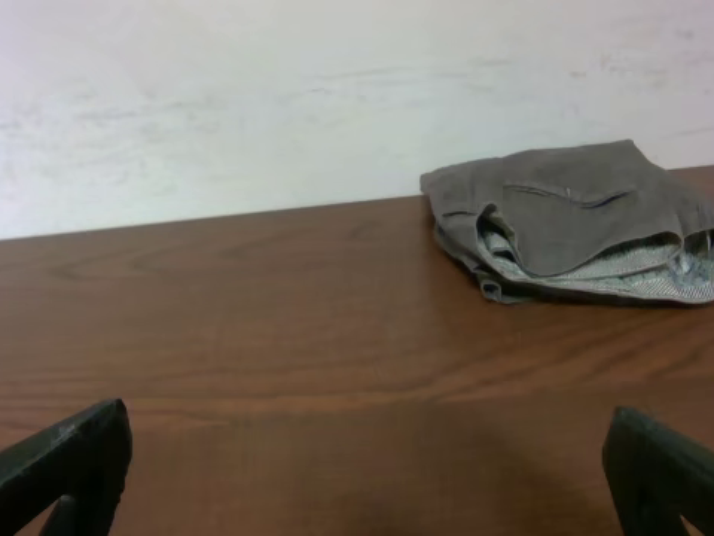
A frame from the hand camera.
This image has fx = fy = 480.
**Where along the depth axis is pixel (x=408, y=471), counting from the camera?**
Around 28.0 centimeters.

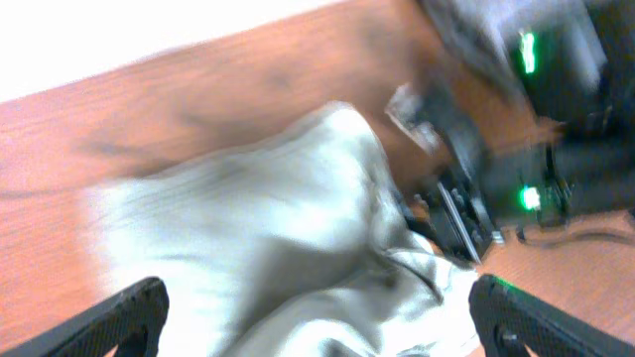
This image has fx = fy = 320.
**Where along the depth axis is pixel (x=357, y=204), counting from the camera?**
Around 31.7 centimeters.

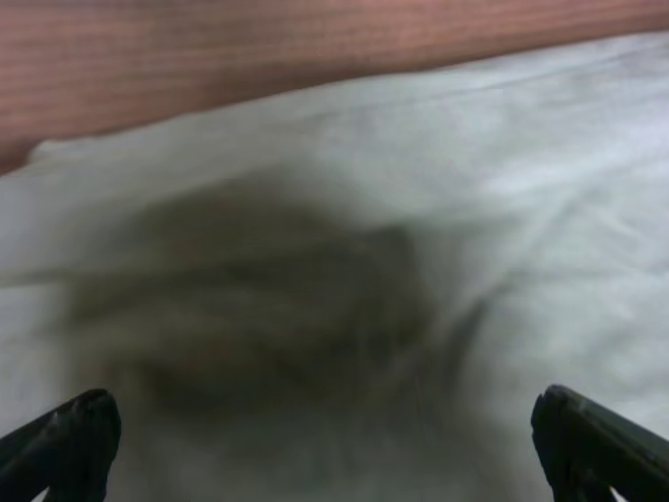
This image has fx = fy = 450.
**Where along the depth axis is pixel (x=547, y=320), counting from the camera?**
Around 16.1 centimeters.

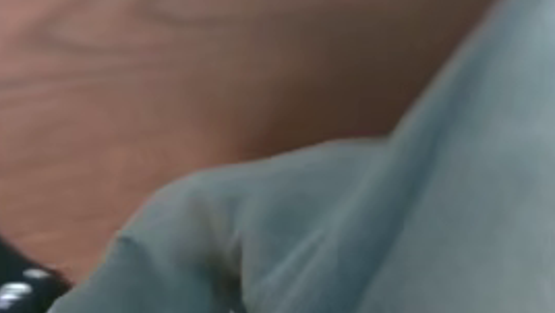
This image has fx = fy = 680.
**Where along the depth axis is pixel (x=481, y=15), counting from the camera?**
Around 48.9 centimeters.

